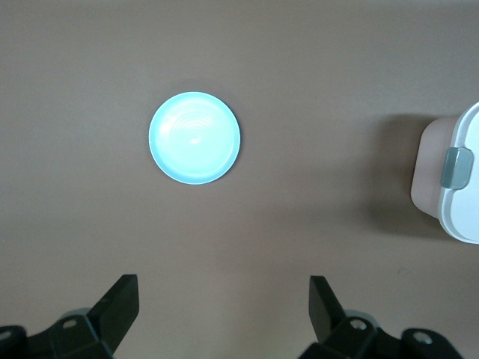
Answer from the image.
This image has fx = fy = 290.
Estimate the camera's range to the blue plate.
~59.8 cm.
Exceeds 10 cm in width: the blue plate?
Yes.
